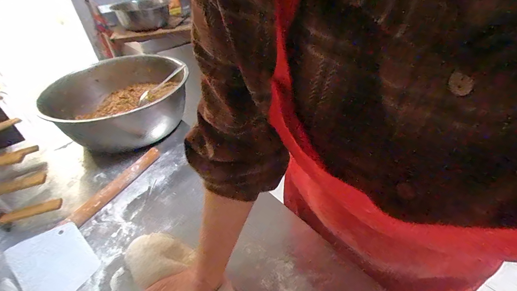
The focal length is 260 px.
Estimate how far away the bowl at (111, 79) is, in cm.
70.3
